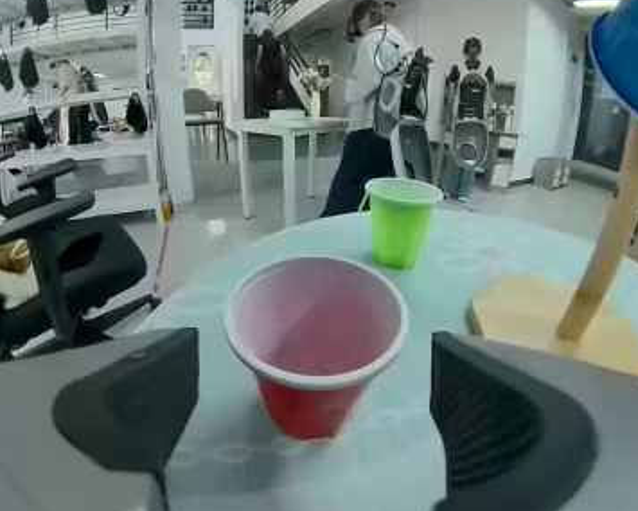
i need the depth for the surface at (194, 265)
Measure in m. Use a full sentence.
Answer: The estimated depth of the surface at (194, 265) from the camera is 1.559 m.
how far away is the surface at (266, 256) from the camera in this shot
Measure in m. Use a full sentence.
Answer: In this image, the depth of the surface at (266, 256) is roughly 0.290 m.
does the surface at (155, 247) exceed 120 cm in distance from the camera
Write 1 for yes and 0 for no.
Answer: 1
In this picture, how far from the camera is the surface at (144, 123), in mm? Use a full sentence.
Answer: The depth of the surface at (144, 123) is 1556 mm.
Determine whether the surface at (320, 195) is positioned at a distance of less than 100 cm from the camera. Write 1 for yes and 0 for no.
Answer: 0
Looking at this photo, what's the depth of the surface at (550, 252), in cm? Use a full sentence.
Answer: In this image, the depth of the surface at (550, 252) is roughly 30.0 cm.
